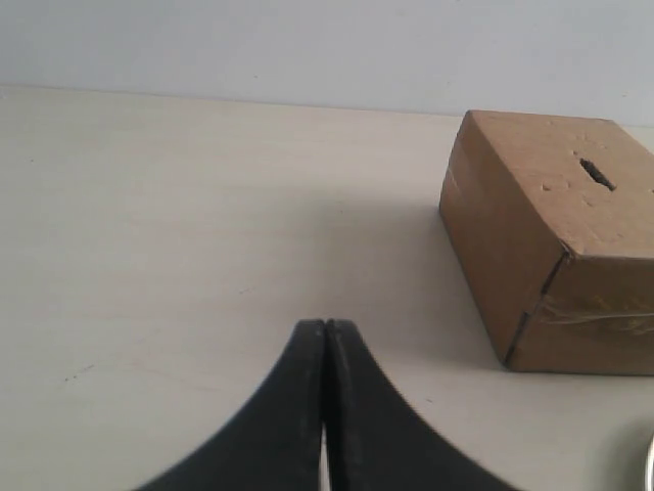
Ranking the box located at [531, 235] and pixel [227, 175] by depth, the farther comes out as pixel [227, 175].
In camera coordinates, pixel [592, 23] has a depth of 61cm.
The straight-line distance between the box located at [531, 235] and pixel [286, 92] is 42cm.
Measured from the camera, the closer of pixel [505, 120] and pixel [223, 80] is pixel [505, 120].
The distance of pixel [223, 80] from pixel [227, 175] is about 19cm.
